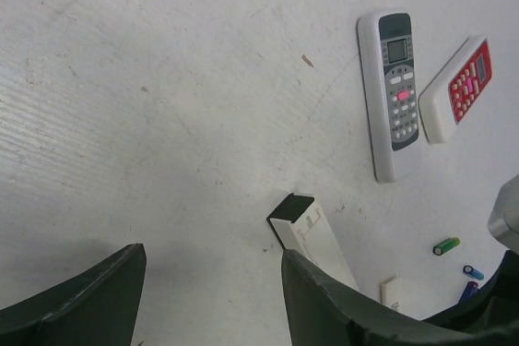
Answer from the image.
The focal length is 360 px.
### In a re-render with exponential distance fog, which would show stronger contrast, the blue battery at column 470, row 271 or the narrow white remote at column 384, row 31? Return JSON.
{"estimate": "the narrow white remote"}

### In the camera image, which one lacks the other on its left side: the narrow white remote or the blue battery at column 470, row 271? Return JSON.
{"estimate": "the narrow white remote"}

### A robot ignoring depth compares the image sizes of the green-yellow battery at column 452, row 242 and the narrow white remote. Would it overestimate or underestimate the true size of the narrow white remote relative to the green-yellow battery at column 452, row 242? Return JSON.
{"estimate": "overestimate"}

### If this photo were rotated 360 degrees, which side would the green-yellow battery at column 452, row 242 be on, right or left? Return JSON.
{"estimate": "right"}

### To crop away whatever lies beyond the narrow white remote, on the side opposite the blue battery at column 470, row 271, which edge of the image would you trim, right or left? Return JSON.
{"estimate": "left"}

